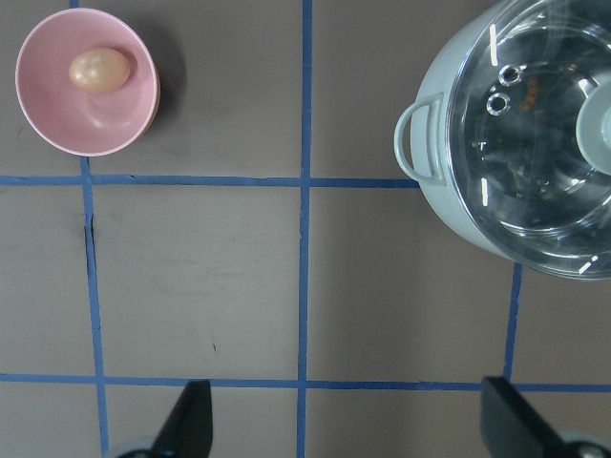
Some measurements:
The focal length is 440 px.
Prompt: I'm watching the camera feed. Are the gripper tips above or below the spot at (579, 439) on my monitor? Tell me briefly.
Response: The gripper tips appear above the spot at (579, 439) in the shot.

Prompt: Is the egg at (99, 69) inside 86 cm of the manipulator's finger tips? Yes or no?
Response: yes

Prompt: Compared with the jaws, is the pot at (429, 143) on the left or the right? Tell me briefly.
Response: For the pot at (429, 143), it's right.

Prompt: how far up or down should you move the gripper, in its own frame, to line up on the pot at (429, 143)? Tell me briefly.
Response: It's 10.7 cm up in the gripper's frame.

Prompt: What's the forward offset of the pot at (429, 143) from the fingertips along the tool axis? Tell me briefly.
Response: I'd say 21.3 cm.

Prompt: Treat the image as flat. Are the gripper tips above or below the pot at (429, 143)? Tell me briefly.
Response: The gripper tips appear below the pot at (429, 143) in the image.

